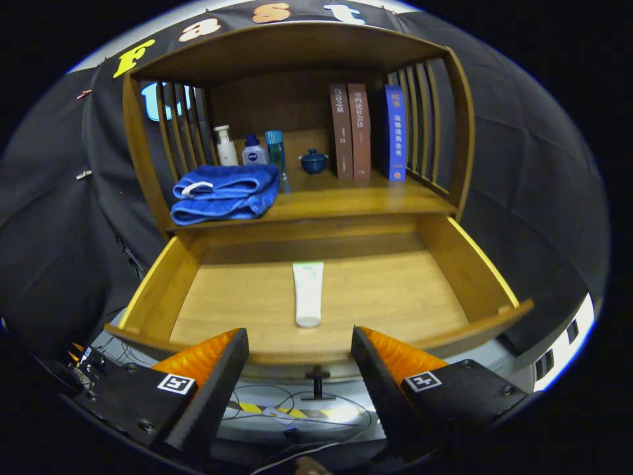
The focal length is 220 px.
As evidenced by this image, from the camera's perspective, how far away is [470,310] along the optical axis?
25.9 centimetres

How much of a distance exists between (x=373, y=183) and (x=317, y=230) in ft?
0.56

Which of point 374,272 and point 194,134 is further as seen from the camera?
point 194,134

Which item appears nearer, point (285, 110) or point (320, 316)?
point (320, 316)

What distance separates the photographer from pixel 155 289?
0.25 meters

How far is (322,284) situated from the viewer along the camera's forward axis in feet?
1.18

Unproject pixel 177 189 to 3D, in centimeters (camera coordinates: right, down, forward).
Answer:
(-24.3, -10.1, 31.7)

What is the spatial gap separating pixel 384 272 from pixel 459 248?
0.14 meters

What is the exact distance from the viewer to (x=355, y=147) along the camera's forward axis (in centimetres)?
43.8

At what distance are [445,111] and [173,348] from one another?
1.10 metres

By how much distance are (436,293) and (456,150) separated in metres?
0.28

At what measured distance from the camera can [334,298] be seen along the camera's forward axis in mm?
333

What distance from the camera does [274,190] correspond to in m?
0.40

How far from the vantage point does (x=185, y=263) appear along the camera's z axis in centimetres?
35.4

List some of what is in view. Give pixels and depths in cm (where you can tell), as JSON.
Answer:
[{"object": "folded blue towel", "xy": [225, 193], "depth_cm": 32.5}, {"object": "white tube", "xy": [308, 293], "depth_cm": 33.5}, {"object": "countertop", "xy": [335, 201], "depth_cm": 37.3}, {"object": "small blue lidded pot", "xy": [313, 161], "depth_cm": 49.2}, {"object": "wooden drawer", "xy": [467, 264], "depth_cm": 28.2}, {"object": "small drawer knob", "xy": [317, 382]}]

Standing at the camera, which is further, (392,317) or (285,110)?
(285,110)

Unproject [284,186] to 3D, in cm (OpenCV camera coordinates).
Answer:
(-6.9, -13.0, 46.3)

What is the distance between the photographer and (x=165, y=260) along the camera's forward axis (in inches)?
11.45
